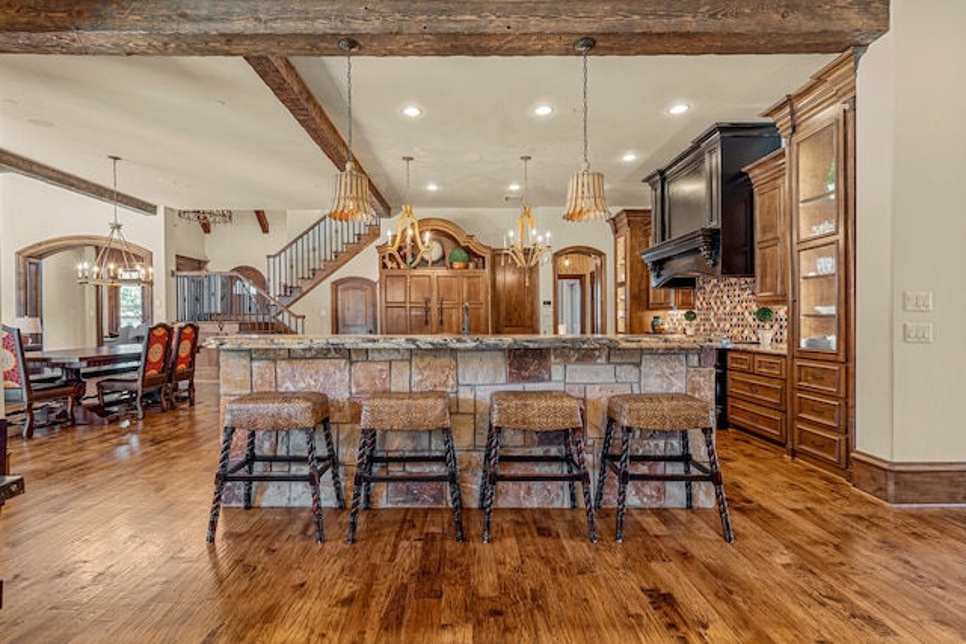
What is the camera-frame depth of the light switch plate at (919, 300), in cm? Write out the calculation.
Edges: (902, 302), (933, 302)
Actual span parallel to the image plane ≈ 17.5 cm
Apparent span = 933 - 902 = 31 px
Focal length ≈ 490 px
Distance = focal length × actual span / apparent span = 490 × 17.5 / 31 = 276.6 cm
